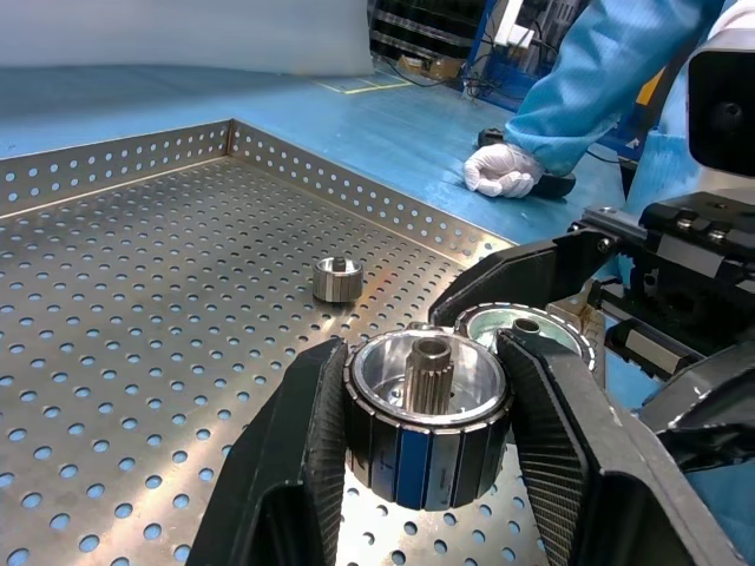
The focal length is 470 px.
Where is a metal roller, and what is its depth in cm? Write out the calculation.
Position in the image: (428, 394)
Edge pixels: (347, 419), (509, 419)
Apparent size = 509 - 347 = 162 px
Real size ≈ 2.9 cm
Depth = focal length · real size / apparent size = 470 · 2.9 / 162 = 8.4 cm
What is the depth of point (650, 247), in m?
0.16
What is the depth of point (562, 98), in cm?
60.8
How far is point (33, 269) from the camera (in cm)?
28.4
